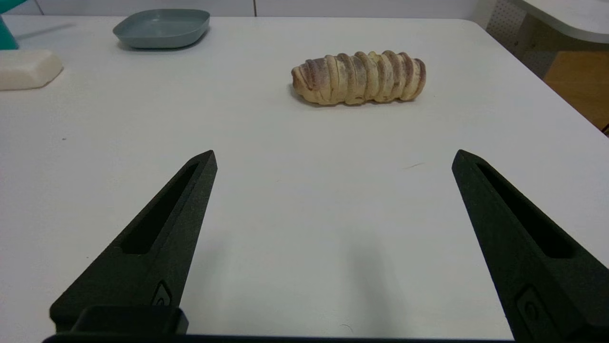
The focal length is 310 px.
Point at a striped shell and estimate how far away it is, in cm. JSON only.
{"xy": [381, 77], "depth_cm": 32.9}
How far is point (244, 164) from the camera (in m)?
0.28
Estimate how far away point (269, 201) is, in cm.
24.4
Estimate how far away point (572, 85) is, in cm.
178.7
